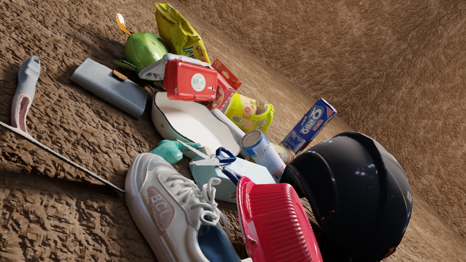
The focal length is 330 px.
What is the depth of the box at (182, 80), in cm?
70.9
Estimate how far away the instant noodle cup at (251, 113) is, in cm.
90.8
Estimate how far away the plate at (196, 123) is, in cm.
67.9
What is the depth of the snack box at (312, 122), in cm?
91.6
